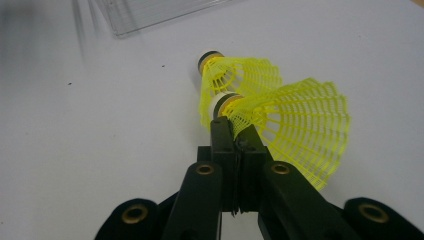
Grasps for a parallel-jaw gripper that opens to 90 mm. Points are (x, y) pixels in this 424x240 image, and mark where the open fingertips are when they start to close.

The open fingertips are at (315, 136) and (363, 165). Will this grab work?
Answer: Yes

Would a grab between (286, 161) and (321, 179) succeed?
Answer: No

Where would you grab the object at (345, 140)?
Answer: [[319, 150], [354, 167]]

